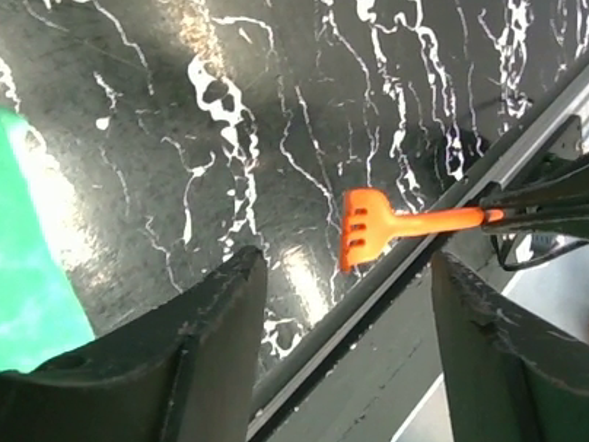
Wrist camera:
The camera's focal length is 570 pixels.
> How far is the surface at column 394, row 9 from where the picture was taken (inches)? Tell me briefly.
15.0 inches or so.
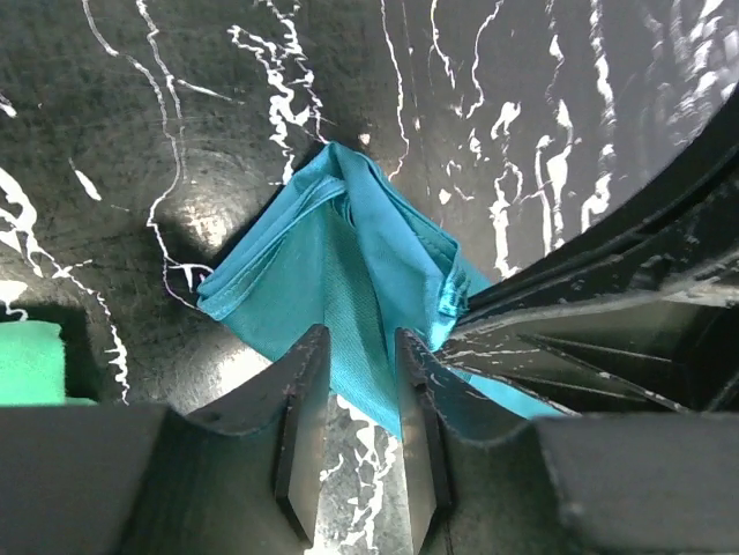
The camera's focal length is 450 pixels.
> How far is the surface at column 586, row 164 from where the picture was taken (inches)? Tell me briefly.
10.2 inches or so.
